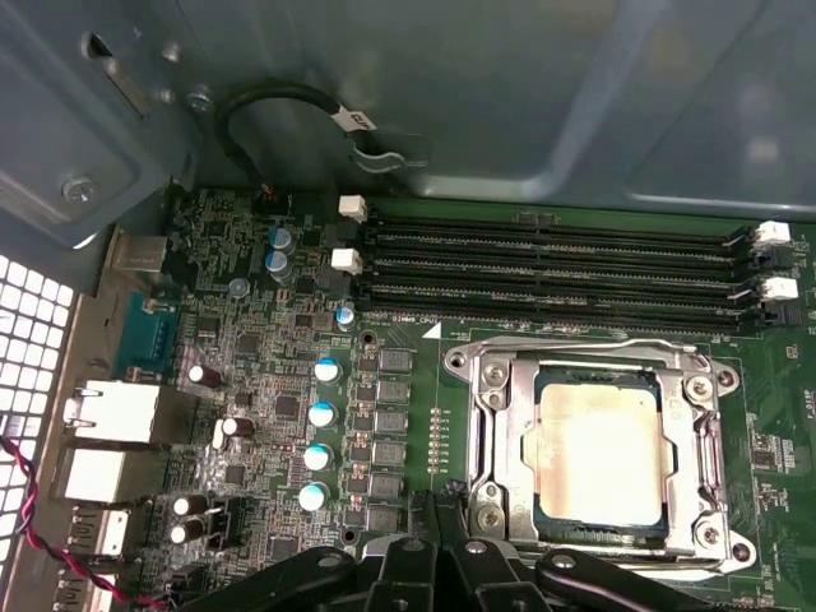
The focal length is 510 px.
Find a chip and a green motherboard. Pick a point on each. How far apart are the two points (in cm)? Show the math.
Chip: pixel (392, 392), depth ~ 17.2 cm
Green motherboard: pixel (264, 338), depth ~ 18.4 cm
Gap across the image ~ 5.0 cm
Depth gap = 18.4 - 17.2 = 1.2 cm
Total distance = sqrt(gap across the image**2 + depth gap**2) = sqrt(5.0**2 + 1.2**2) = 5.1 cm
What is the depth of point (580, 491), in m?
0.161
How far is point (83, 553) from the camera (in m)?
0.151
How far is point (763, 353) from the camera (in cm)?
18.0
